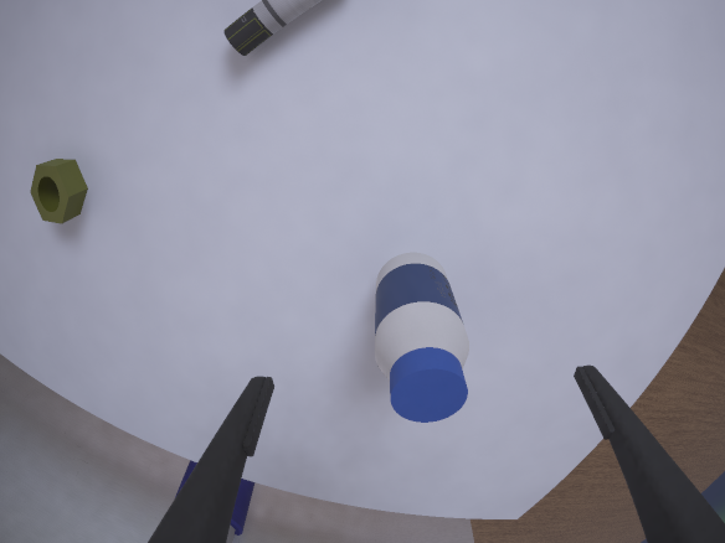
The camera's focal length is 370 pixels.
Operator: From the jaws, how far left or right is the battery? Give it in cm.
Robot: left: 6.0
Operator: What's the vertical misalignment between the gripper heading and the nut, seen in the wrist cam? Give it in cm.
Robot: up: 4.9
Operator: fingers to the bottle how far
Give it in cm. Digits only.
Robot: 3.3
Operator: Is pixel (296, 45) located on the left relative to the gripper in this image? Answer yes or no.
Robot: Yes
Operator: Which way is the nut from the fingertips, left or right, and how far? Give it in cm.
Robot: left: 21.5
